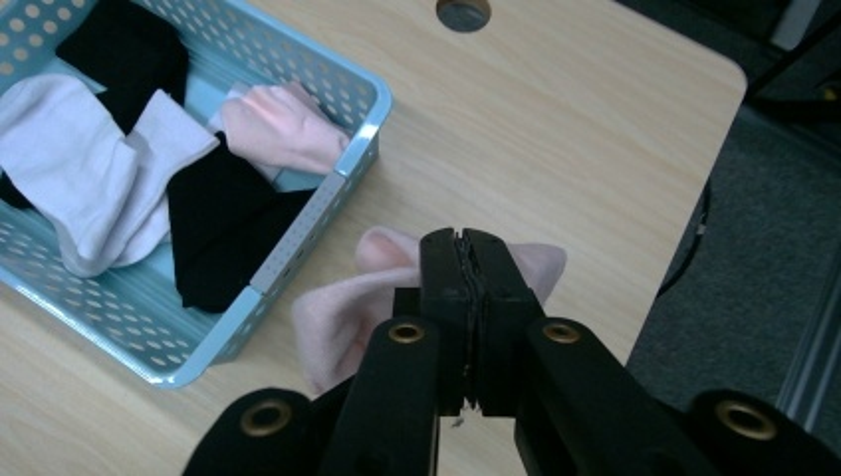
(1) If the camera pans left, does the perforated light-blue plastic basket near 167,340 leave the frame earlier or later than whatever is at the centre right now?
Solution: Later.
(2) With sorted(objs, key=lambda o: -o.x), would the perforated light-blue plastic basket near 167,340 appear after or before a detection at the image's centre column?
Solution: After.
